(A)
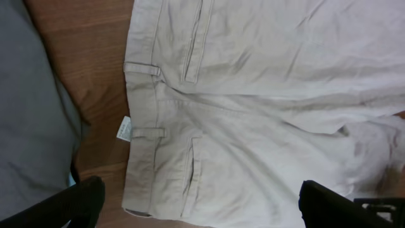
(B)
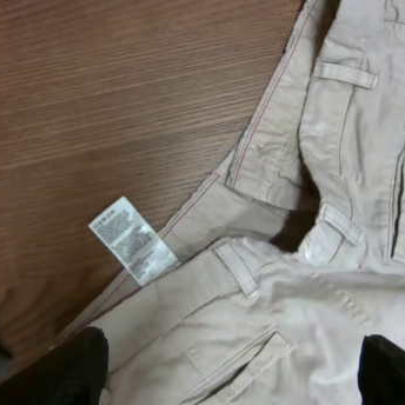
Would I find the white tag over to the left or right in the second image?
left
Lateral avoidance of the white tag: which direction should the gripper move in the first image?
right
